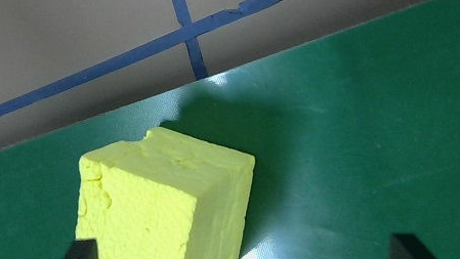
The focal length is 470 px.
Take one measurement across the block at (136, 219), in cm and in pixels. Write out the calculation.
Actual span ~ 8.3 cm
Opposite edges: (78, 210), (242, 238)
Span in pixels = sqrt((242 - 78)**2 + (238 - 210)**2) = 166 px
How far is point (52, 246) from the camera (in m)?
0.309
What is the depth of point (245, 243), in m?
0.246
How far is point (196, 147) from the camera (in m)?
0.244
